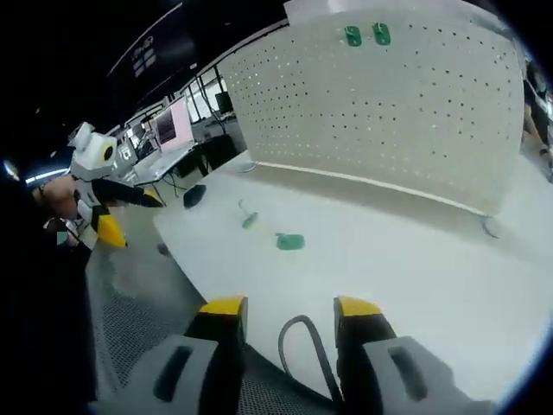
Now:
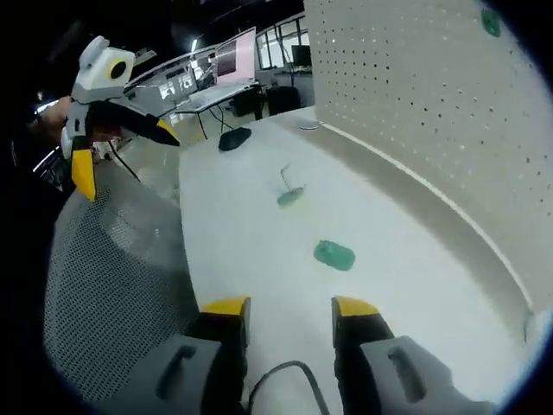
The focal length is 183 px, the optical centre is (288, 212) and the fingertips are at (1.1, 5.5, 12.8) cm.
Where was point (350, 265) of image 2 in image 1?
[303, 244]
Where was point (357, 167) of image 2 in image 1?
[296, 186]
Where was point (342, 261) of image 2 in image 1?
[297, 243]
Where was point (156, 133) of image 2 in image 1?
[144, 200]
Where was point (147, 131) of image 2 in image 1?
[136, 199]
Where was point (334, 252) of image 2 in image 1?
[289, 239]
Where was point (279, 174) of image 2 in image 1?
[238, 206]
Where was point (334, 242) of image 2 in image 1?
[288, 235]
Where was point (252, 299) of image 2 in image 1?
[249, 299]
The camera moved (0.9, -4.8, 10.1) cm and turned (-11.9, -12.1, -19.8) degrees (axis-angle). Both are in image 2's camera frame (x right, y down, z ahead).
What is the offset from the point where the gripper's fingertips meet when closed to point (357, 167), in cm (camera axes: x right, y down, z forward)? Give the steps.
Match in image 1: (296, 186)
Lens distortion: too large to triangulate
Depth by eye ≈ 30.4 cm
Right of the camera ≈ 12.4 cm
Down from the camera ≈ -8.0 cm
Offset = (right, down, depth) - fingertips = (12.4, -8.0, 30.4) - (1.1, 5.5, 12.8) = (11.3, -13.5, 17.6) cm
Would the fingertips close on that exact spot? no
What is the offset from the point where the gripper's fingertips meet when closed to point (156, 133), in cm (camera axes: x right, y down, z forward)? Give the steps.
Match in image 1: (144, 200)
Lens distortion: significant, but it mostly cancels in the depth
With the camera's turn undone = (144, 200) rotated by (11.9, 12.1, 19.8) degrees = (209, 126)
Disparity in x = 209 - 156 = 53 px
Pixels from centre = 209 - 288 = -79 px
Depth = (focal length × move right - pixels from centre × move ahead) / disparity = (183 × 0.9 - (-79) × 10.1) / 53 = (164.7 - (-797.9)) / 53 = 962.6 / 53 = 18.2 cm
Right of the camera ≈ -17.6 cm
Down from the camera ≈ -10.6 cm
Offset = (right, down, depth) - fingertips = (-17.6, -10.6, 18.2) - (1.1, 5.5, 12.8) = (-18.7, -16.1, 5.4) cm
Would the fingertips close on that exact spot? no
